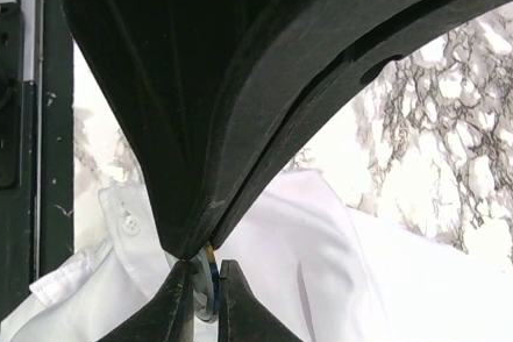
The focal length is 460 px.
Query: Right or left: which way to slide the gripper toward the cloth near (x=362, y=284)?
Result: For the cloth near (x=362, y=284), it's right.
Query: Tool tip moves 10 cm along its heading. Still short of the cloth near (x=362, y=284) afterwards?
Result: Nope.
